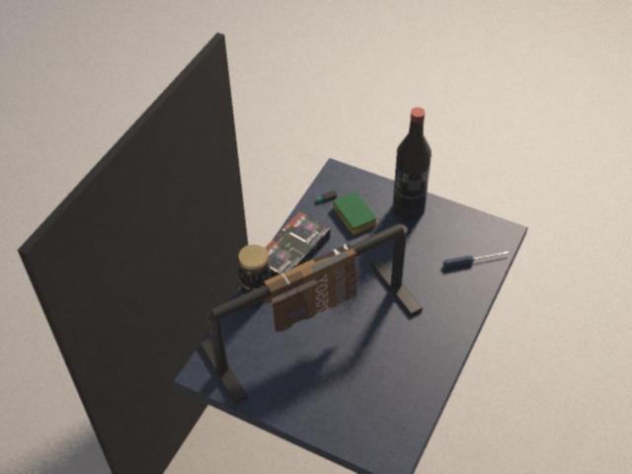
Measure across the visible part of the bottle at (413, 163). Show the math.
True span ≈ 7.2 cm
Opposite edges: (396, 162), (430, 165)
Span in the image = √((430 - 396)² + (165 - 162)²) = 34 px
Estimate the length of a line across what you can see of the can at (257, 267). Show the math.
True span ≈ 6.3 cm
Opposite edges: (239, 270), (270, 266)
Span in the image = √((270 - 239)² + (270 - 266)²) = 31 px
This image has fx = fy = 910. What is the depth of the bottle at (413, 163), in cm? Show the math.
Distance = focal length · true span / span in the image = 910 · 7.2 / 34 = 192.7 cm
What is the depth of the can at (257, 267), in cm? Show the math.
Distance = focal length · true span / span in the image = 910 · 6.3 / 31 = 184.9 cm
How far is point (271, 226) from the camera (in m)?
3.323
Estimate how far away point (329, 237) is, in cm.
204.9
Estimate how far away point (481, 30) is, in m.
4.043
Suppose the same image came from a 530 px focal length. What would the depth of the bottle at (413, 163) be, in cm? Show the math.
Distance = focal length · true span / span in the image = 530 · 7.2 / 34 = 112.2 cm
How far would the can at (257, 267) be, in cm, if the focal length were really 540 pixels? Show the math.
Distance = focal length · true span / span in the image = 540 · 6.3 / 31 = 109.7 cm
